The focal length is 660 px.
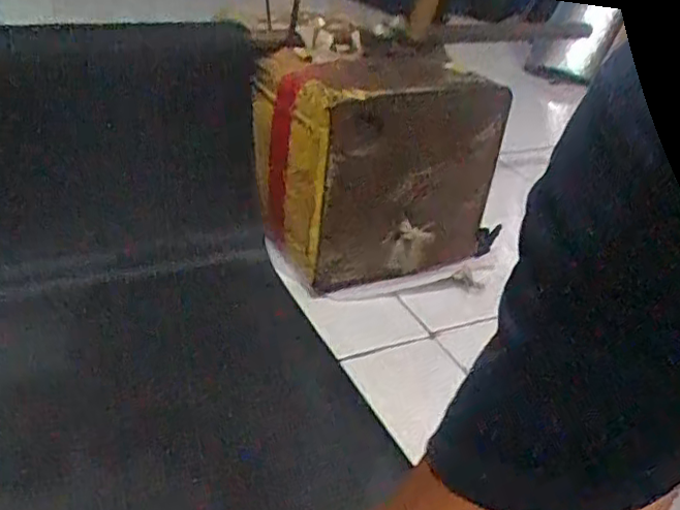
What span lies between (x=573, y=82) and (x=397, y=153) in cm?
119.9

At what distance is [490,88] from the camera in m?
0.73

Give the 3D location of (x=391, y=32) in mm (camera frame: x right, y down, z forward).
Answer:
(61, -266, 788)

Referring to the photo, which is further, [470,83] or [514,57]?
[514,57]

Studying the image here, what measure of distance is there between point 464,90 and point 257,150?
0.799ft

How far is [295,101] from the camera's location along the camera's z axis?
68.2cm

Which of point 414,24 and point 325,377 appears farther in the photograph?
point 414,24

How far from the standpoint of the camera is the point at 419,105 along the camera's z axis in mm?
681

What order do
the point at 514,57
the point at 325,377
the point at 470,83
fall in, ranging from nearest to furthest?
the point at 325,377 < the point at 470,83 < the point at 514,57

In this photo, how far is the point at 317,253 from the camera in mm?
736

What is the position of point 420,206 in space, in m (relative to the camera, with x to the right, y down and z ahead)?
(0.091, -0.055, 0.751)

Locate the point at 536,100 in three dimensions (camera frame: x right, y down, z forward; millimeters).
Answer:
(476, -373, 1598)

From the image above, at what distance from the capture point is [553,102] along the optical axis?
164.3cm

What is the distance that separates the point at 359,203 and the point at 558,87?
1.15 meters

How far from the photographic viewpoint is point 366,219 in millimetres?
734

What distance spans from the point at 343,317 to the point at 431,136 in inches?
8.64

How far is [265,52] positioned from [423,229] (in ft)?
0.88

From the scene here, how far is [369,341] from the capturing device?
708mm

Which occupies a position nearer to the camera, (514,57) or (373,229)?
(373,229)

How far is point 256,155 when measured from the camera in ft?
2.56

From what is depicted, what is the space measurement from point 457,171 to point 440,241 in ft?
0.28

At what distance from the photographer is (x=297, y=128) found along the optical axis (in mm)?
666

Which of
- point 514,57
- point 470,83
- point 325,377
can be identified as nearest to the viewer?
point 325,377
